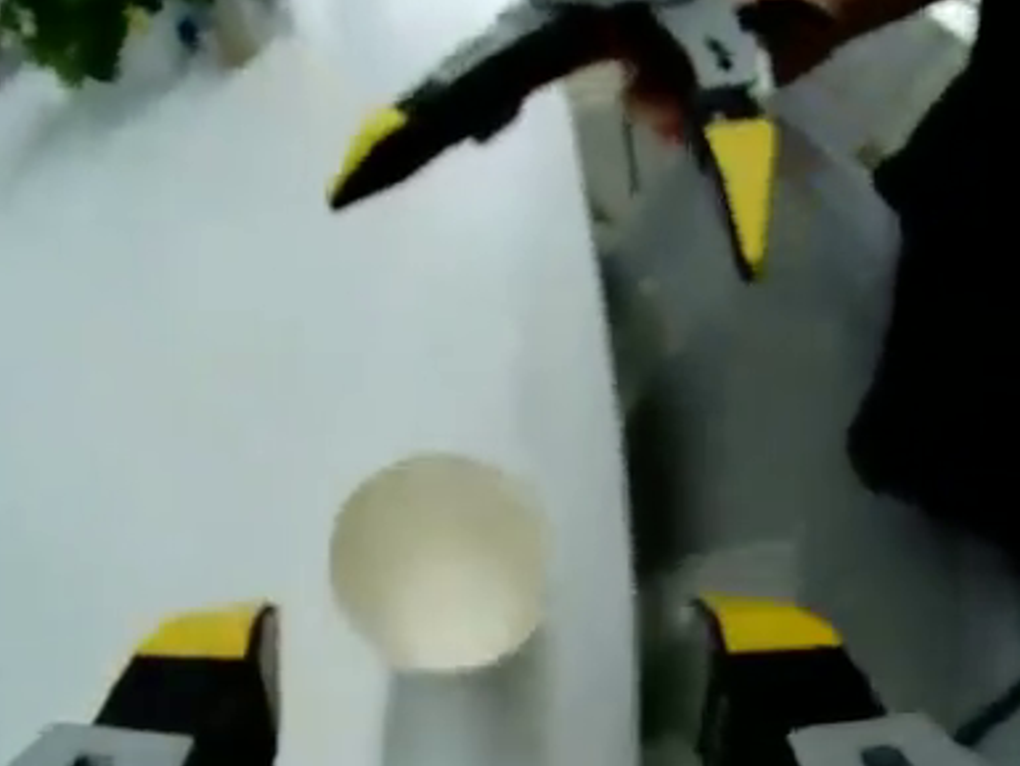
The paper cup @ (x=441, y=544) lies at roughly 16.6 centimetres from the camera.
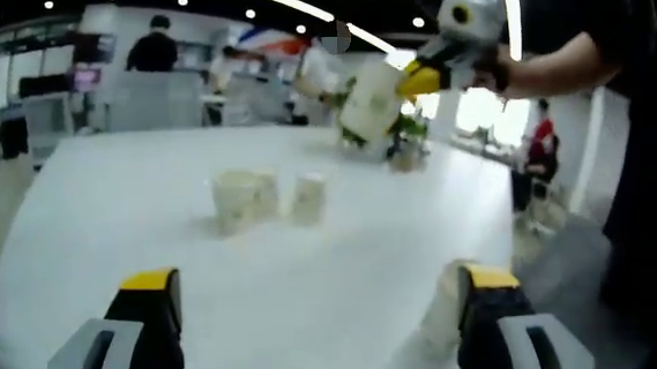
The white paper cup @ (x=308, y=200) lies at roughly 39.4 centimetres from the camera.
